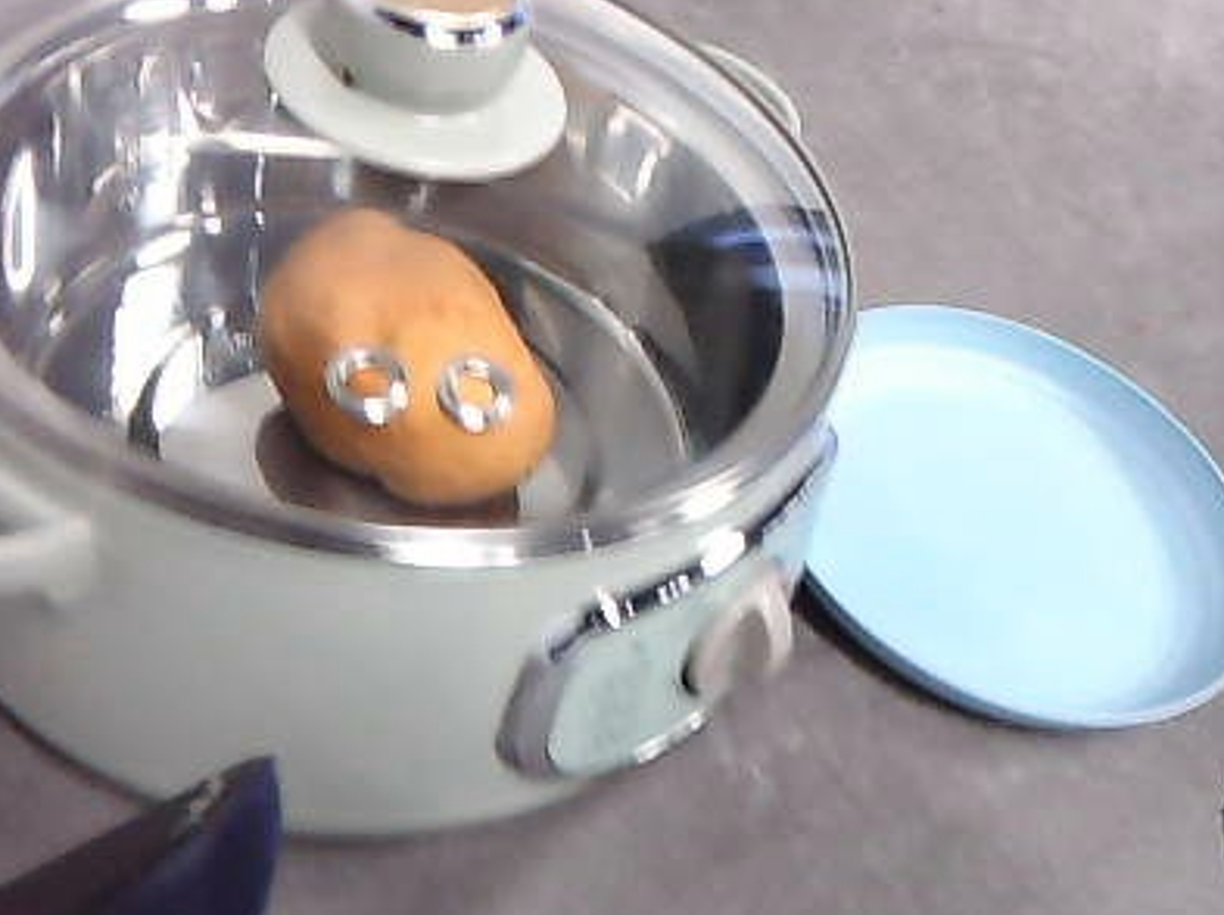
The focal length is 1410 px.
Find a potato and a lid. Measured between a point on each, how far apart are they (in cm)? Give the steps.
Potato: pixel (403, 356), depth ≈ 37.0 cm
Lid: pixel (365, 231), depth ≈ 39.7 cm
Gap in the image plane ≈ 4.2 cm
Depth gap = 39.7 − 37.0 = 2.7 cm
Distance = √(gap in the image plane² + depth gap²) = √(4.2² + 2.7²) = 5.0 cm
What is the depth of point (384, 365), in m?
0.368
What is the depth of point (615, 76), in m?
0.441
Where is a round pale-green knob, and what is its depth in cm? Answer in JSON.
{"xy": [431, 14], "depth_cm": 31.5}
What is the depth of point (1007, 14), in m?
0.834
